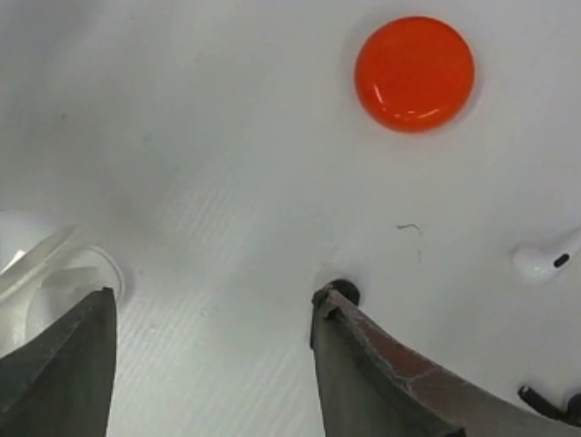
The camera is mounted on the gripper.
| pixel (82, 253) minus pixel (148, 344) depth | -0.13m. |
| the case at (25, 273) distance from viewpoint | 0.15m. |
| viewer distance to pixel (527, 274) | 0.28m. |
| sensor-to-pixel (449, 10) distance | 0.29m. |
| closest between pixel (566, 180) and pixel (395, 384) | Pixel (395, 384). |
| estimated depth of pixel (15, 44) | 0.30m. |
